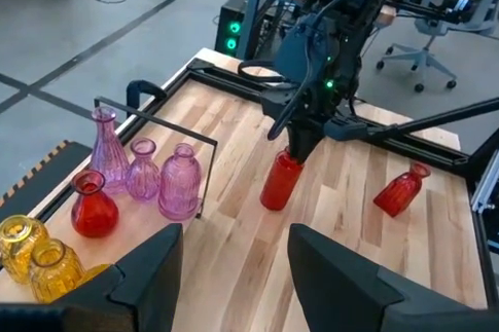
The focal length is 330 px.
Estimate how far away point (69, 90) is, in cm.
217.3
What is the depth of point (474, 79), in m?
3.160
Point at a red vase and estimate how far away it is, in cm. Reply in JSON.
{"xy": [394, 198], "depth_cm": 65.0}
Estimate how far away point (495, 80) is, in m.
3.202
